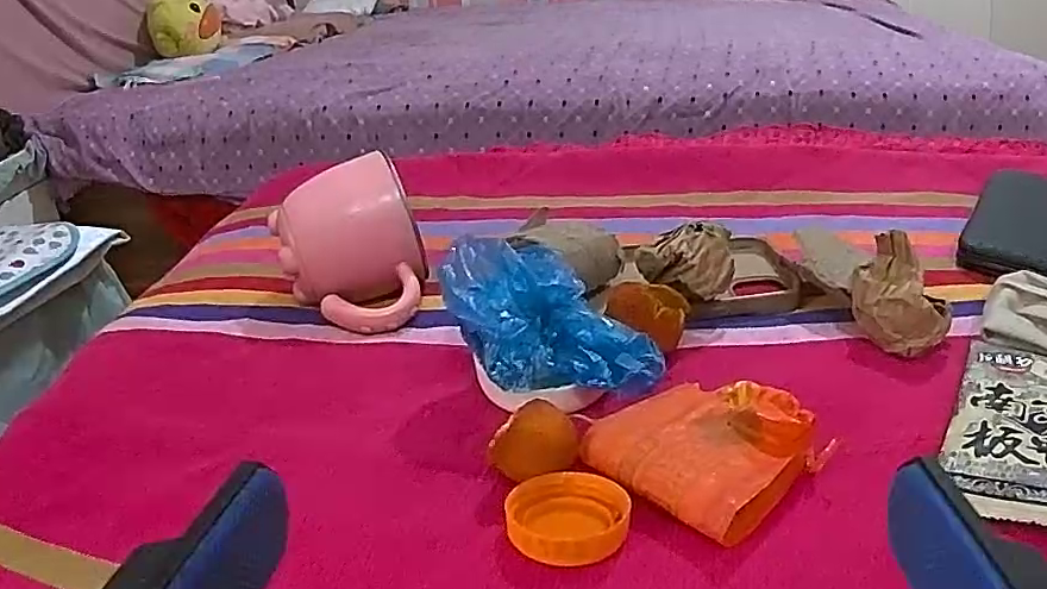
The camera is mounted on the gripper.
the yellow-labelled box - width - yellow-labelled box not found
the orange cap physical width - 4.1 cm
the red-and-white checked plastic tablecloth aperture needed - can't see any red-and-white checked plastic tablecloth
